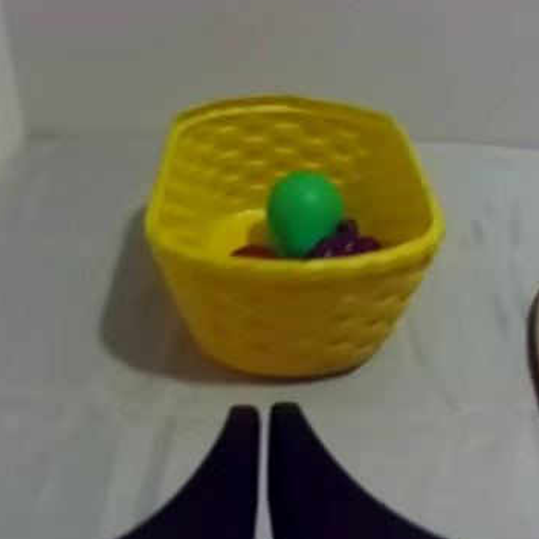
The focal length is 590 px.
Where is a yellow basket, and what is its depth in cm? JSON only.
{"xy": [287, 318], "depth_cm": 34.1}
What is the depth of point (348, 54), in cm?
61.6
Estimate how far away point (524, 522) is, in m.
0.30
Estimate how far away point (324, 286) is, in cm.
32.1
